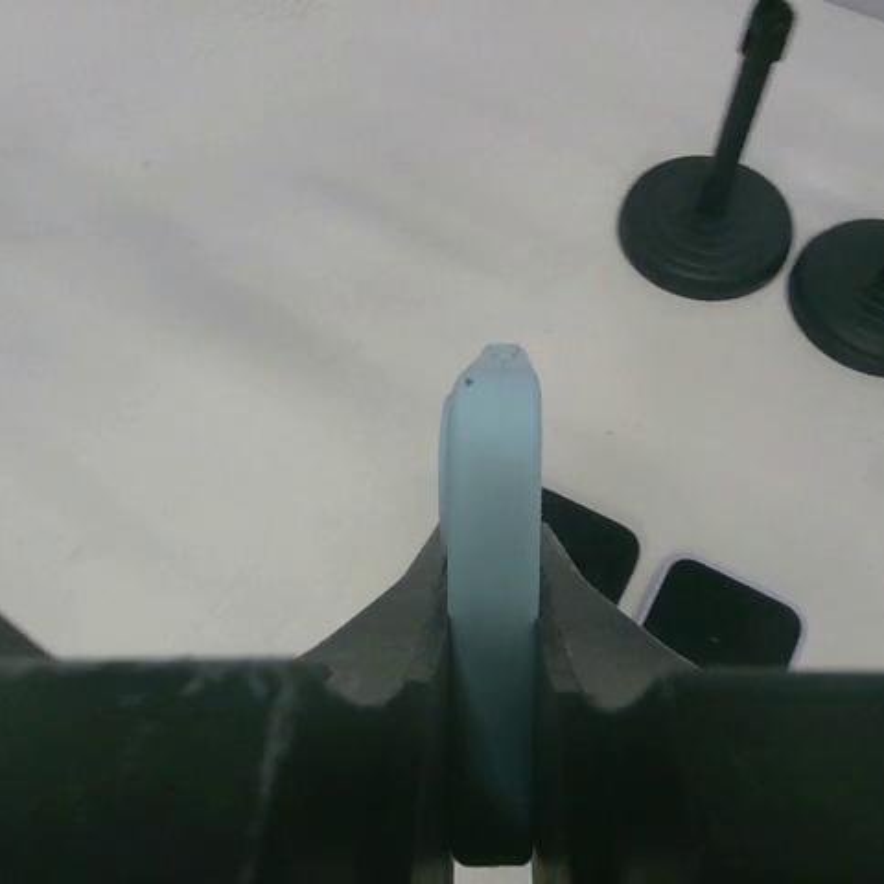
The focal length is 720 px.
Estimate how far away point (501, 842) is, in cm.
9.5
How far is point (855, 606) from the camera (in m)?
0.36
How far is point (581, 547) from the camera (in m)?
0.37
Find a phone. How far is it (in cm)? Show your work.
Location: (717, 621)
Edge pixels: (653, 591), (793, 659)
Span in pixels = √((793 - 653)² + (659 - 591)²) = 156 px
Real span ≈ 7.1 cm
Distance = focal length × real span / span in pixels = 720 × 7.1 / 156 = 32.8 cm
